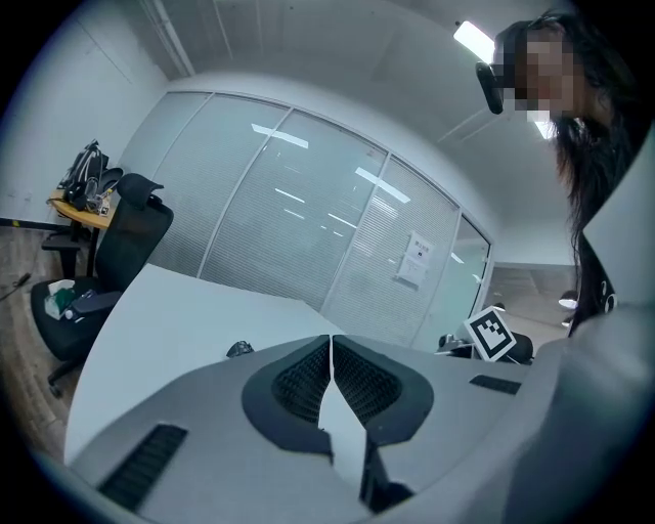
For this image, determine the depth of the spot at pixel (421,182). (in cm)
About 136.9 centimeters from the camera.

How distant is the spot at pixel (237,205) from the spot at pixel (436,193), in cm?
It's about 194.4 centimeters.

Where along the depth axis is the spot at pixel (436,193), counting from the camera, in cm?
Roughly 141.1 centimeters from the viewpoint.

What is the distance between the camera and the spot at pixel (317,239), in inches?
About 47.6 inches.

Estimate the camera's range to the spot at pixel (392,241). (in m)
Looks like 1.326 meters.

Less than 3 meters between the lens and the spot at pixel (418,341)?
Yes.

